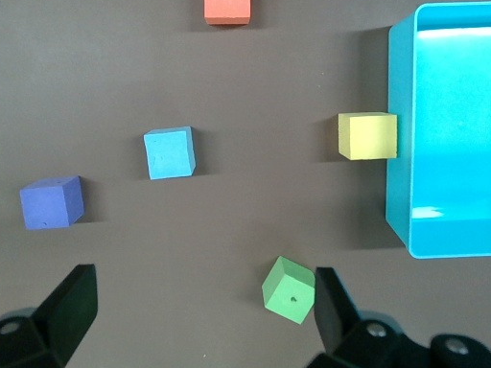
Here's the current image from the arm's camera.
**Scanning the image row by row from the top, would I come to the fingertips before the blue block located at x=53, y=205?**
No

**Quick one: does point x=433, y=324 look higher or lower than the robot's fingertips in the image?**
Lower

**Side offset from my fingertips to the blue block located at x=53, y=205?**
Left: 23.6 centimetres

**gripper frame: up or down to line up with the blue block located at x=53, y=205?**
Down

